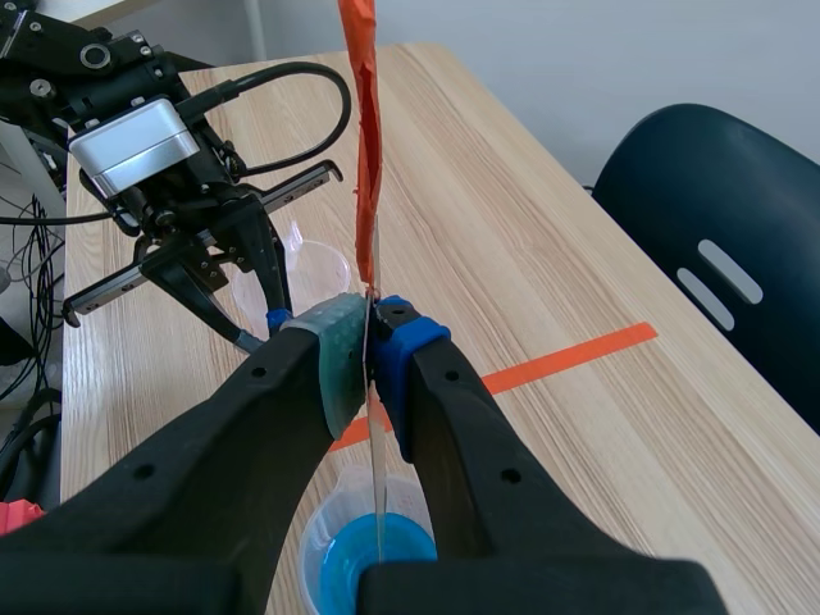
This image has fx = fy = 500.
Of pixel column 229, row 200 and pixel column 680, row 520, pixel column 229, row 200 is higher.
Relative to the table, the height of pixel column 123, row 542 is 13.2 inches.
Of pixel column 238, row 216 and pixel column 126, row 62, pixel column 126, row 62 is higher.
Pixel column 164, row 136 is 10.8 inches above the table.
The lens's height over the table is 15.5 inches.
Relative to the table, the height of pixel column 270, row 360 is 12.5 inches.
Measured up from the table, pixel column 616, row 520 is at 0.0 inches.
